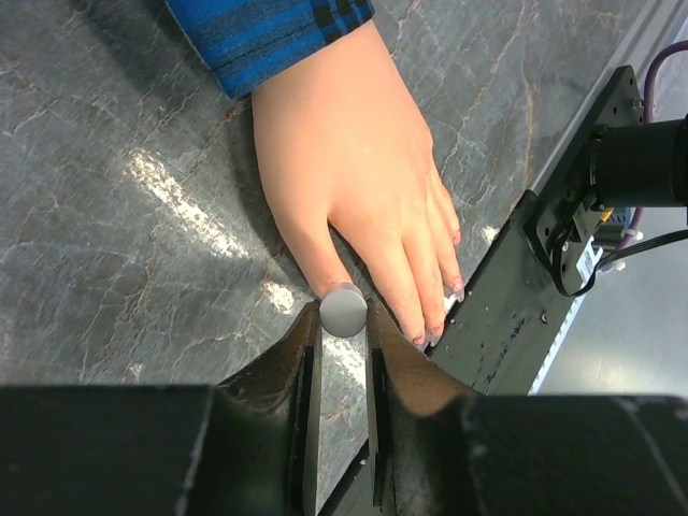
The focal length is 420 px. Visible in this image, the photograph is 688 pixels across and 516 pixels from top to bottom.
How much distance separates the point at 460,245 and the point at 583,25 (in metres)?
0.218

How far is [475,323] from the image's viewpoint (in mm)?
276

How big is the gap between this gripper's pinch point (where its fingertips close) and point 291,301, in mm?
49

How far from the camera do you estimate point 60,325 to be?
0.139 meters

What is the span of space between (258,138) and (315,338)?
0.274 feet

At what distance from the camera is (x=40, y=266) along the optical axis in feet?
0.439

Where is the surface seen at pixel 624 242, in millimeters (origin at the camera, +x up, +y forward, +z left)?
(16, 394, -258)

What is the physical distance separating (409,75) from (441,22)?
41mm

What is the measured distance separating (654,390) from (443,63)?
499 mm

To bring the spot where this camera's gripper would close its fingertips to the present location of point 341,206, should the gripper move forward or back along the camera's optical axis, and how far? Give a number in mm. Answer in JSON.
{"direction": "forward", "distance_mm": 18}

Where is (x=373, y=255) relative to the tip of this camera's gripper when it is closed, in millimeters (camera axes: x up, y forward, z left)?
(20, 35, -12)

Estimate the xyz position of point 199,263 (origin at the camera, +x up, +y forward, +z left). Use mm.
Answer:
(-2, 165, 59)

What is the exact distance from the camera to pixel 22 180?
0.423 ft

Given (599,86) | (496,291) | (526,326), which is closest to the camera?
(496,291)

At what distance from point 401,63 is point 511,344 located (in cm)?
20.2

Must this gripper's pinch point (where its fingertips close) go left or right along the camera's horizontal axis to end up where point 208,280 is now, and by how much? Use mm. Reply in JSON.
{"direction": "left", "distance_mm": 55}

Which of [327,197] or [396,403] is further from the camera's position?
[327,197]

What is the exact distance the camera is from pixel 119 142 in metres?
0.144

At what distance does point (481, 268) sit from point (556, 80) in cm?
15.6

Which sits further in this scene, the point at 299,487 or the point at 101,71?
the point at 101,71

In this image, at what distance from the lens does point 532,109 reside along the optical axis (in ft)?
0.964

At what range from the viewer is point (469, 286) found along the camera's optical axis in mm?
272

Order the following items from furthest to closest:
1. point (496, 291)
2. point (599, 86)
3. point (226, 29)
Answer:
point (599, 86) → point (496, 291) → point (226, 29)

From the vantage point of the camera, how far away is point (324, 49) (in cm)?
14.3

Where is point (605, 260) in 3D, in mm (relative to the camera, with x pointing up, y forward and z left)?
(-1, 321, -196)

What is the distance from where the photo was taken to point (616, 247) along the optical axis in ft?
1.281

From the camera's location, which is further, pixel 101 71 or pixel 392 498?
pixel 101 71
